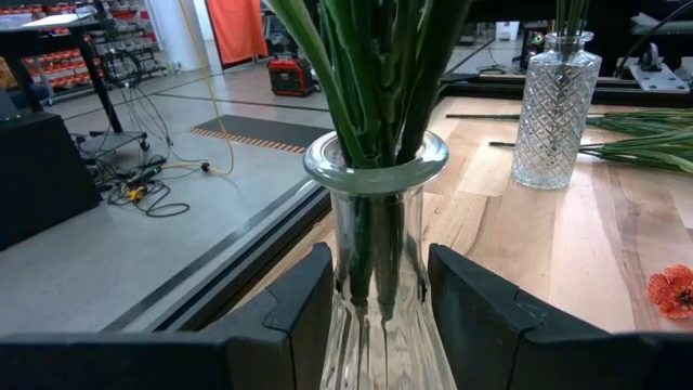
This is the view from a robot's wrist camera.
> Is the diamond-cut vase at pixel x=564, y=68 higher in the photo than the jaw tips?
Yes.
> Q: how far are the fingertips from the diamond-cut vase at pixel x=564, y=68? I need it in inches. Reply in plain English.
The gap between the jaw tips and the diamond-cut vase at pixel x=564, y=68 is about 10.7 inches.
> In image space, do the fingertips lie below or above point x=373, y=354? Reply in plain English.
The fingertips appear above point x=373, y=354 in the image.
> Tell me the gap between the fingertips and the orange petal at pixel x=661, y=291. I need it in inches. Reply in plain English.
Straight-line range from the fingertips to the orange petal at pixel x=661, y=291: 8.2 inches.
